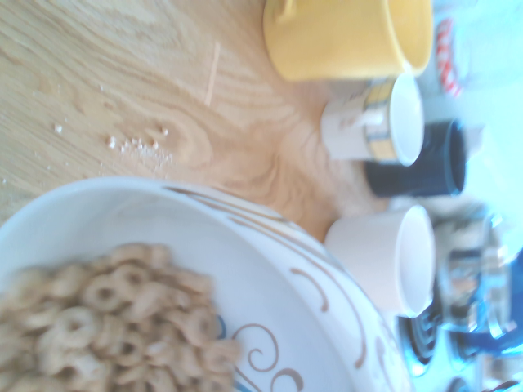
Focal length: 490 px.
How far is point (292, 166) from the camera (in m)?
0.444
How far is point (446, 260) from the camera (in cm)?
71.8
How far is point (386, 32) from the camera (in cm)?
34.6
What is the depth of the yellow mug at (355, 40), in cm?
40.8
